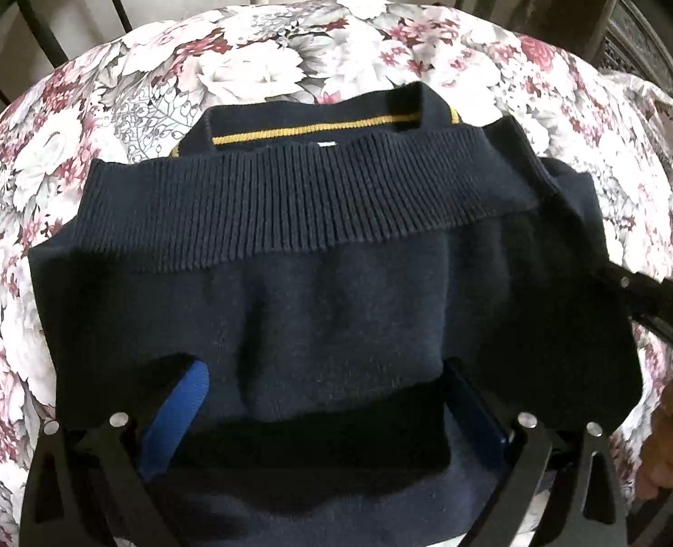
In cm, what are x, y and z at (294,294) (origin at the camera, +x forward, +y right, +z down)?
(11.0, -1.6, 0.8)

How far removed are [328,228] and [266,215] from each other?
2.7 centimetres

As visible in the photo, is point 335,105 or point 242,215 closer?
point 242,215

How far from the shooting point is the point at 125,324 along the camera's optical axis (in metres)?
0.101

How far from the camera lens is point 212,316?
0.106m

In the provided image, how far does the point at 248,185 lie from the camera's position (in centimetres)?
11.6

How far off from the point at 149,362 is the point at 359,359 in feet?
0.298

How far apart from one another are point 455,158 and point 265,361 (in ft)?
0.434

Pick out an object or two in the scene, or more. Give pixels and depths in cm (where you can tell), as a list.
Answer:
- floral cloth (76,135)
- navy knit sweater (326,275): 11.2 cm

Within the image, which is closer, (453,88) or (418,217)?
(418,217)

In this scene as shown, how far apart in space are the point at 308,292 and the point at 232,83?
0.139 m

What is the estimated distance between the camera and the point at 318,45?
0.144m

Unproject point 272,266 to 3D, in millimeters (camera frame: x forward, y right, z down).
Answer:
(111, -26, -3)

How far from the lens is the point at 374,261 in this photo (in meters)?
0.113

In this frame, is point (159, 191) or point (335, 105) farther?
point (335, 105)

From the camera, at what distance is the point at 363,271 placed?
11.2cm

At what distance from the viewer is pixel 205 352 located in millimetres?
103

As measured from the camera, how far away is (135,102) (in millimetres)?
131
